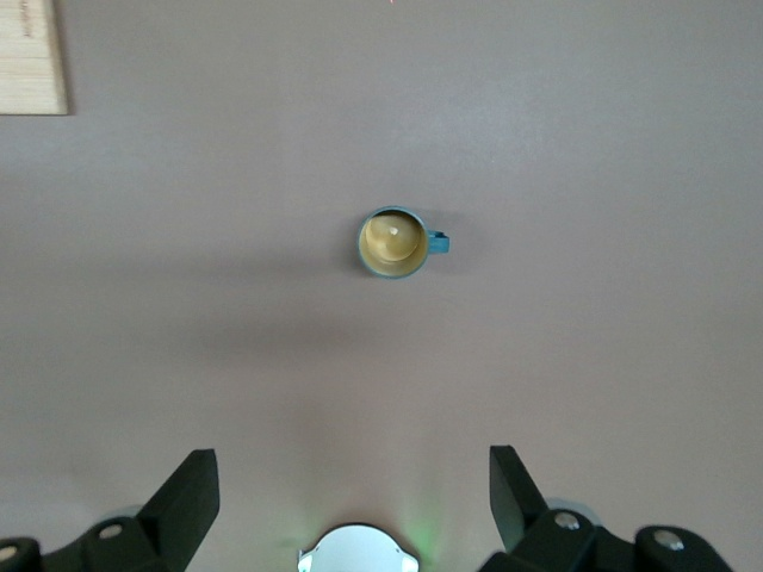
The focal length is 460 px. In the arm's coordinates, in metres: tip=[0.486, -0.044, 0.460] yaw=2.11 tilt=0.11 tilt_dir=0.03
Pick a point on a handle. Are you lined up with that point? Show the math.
Handle: at (438, 241)
Spot straight below the gripper: (391, 258)
Offset right in the picture ≈ 0.059 m
Offset up in the picture ≈ 0.025 m
Picture right, in the arm's axes = (cos(yaw), sin(yaw)) = (cos(2.11), sin(2.11)) = (-0.513, 0.858)
Picture up, in the arm's axes = (-sin(yaw), cos(yaw)) = (-0.858, -0.513)
Move = offset right · picture right + offset up · picture up = 0.059 · (-0.513, 0.858) + 0.025 · (-0.858, -0.513) = (-0.052, 0.038) m
Goal = tip + move = (0.486, -0.044) + (-0.052, 0.038) = (0.434, -0.006) m
Length of the move = √((-0.052)² + 0.038²) = 0.064 m
Lined up (within 0.02 m)? 0.064 ≥ 0.02, so no
